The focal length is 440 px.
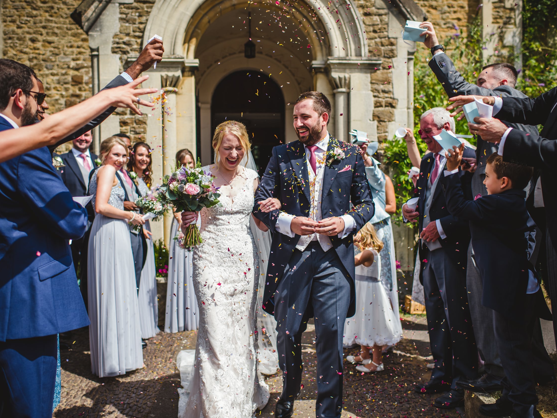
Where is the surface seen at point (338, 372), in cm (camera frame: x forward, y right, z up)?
(322, 44, -121)

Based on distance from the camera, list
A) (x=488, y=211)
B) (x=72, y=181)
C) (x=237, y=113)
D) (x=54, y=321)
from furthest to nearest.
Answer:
1. (x=237, y=113)
2. (x=72, y=181)
3. (x=488, y=211)
4. (x=54, y=321)

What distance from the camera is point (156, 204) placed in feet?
16.8

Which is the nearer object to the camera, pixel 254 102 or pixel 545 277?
pixel 545 277

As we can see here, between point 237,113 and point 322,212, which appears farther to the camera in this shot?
point 237,113

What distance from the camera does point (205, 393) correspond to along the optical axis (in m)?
3.25

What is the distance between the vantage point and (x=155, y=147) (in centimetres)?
778

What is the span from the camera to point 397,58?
26.3ft

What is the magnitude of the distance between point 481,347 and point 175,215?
12.2 feet

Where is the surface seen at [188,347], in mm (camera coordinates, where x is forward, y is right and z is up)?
(5292, -1100, -1694)

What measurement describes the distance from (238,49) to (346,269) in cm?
900

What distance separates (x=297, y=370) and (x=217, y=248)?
1.16 m

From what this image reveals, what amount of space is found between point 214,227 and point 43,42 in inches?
347

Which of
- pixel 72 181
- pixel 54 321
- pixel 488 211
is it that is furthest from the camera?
pixel 72 181

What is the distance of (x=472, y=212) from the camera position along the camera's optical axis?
322 cm

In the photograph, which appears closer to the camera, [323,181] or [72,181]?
[323,181]

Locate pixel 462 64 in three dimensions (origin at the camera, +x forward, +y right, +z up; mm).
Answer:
(9752, 4085, 3202)

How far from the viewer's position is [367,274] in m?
4.68

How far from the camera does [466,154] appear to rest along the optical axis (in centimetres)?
377

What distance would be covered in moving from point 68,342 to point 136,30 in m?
5.36

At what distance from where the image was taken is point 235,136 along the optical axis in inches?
145

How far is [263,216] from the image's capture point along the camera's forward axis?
344 centimetres

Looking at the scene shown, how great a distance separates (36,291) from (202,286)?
148 centimetres
